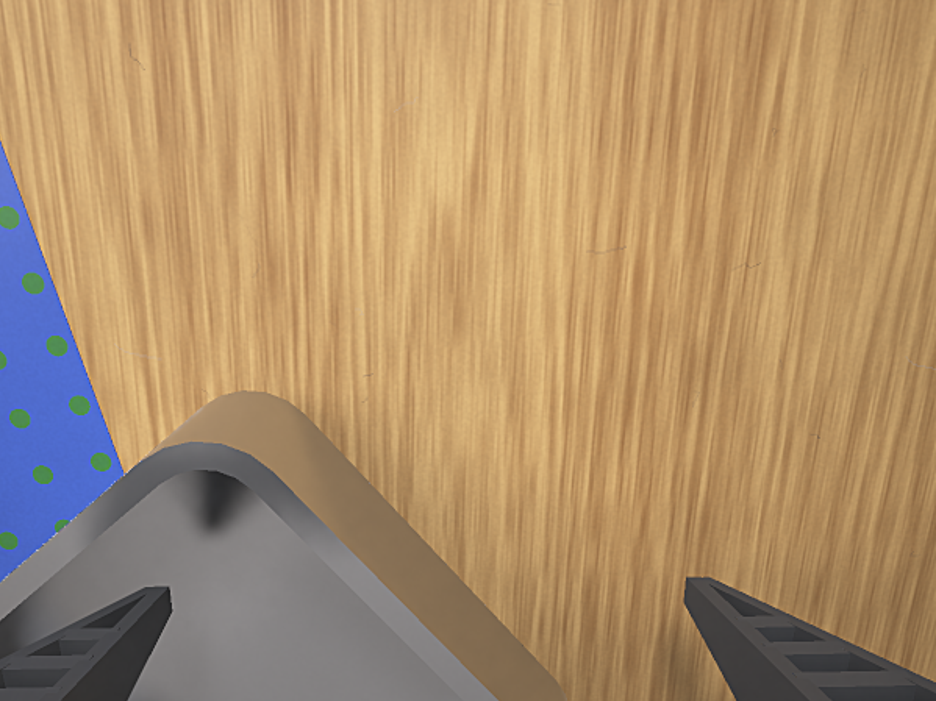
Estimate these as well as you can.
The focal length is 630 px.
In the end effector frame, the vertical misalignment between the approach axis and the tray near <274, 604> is 11mm down.
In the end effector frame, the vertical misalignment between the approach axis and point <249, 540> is 3mm up.
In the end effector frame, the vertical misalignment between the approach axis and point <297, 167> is 75mm up.
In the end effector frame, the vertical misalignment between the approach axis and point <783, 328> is 45mm up.
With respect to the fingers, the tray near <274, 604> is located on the left.
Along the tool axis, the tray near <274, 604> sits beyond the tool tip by 14mm.
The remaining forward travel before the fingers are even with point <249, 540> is 14mm.
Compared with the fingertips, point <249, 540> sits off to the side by 36mm left.
